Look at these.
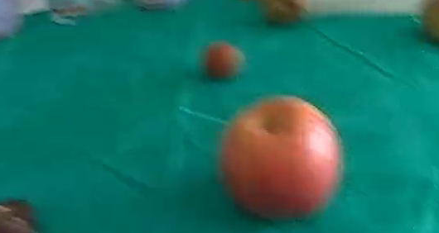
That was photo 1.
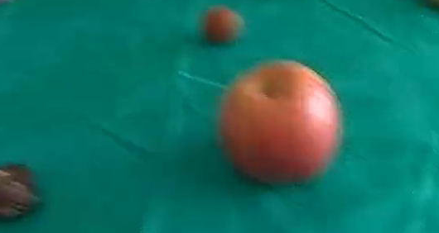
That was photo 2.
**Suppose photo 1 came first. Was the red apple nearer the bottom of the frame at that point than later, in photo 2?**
Yes

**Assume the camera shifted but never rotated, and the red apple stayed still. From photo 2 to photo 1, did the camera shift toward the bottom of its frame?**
No

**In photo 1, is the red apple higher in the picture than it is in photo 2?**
No

